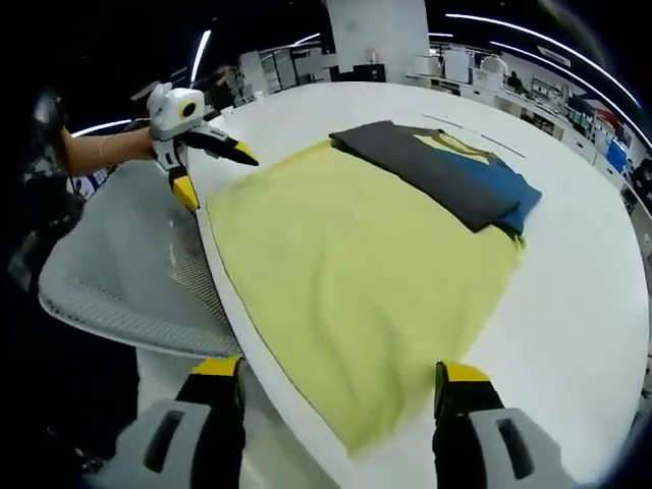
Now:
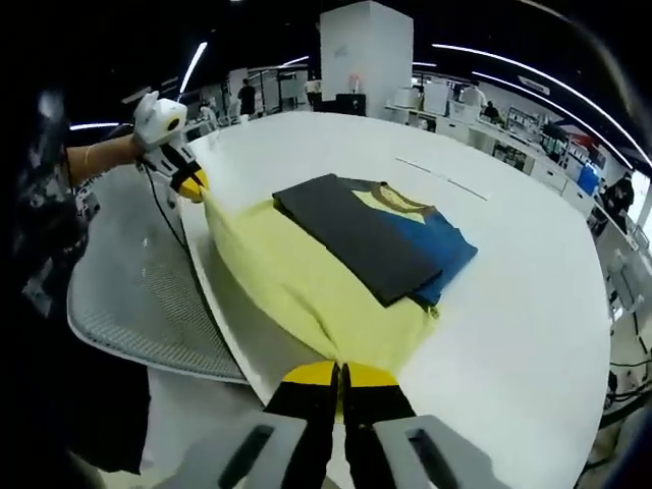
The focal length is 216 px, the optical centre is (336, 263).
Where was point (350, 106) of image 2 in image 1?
[370, 76]
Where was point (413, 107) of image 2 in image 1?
[434, 75]
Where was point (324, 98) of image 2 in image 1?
[341, 70]
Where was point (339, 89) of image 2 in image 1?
[356, 61]
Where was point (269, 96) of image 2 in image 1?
[284, 74]
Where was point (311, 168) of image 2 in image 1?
[334, 125]
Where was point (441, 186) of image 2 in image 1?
[478, 141]
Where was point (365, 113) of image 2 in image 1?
[386, 82]
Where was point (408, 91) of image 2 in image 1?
[427, 59]
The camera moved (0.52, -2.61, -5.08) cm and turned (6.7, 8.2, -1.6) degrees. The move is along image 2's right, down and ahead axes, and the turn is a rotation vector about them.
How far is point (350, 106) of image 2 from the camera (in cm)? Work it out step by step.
In image 1: (370, 76)
Lens distortion: too large to triangulate
Depth ≈ 223.6 cm
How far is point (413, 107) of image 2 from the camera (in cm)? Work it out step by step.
In image 1: (434, 75)
Lens distortion: too large to triangulate
Depth ≈ 203.8 cm
